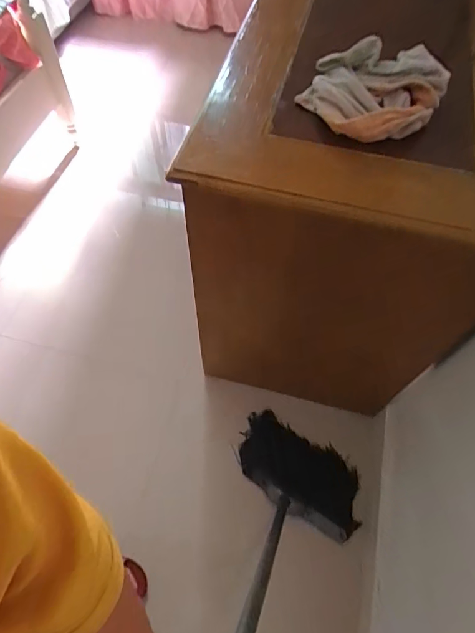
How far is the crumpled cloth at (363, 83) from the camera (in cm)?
57.4
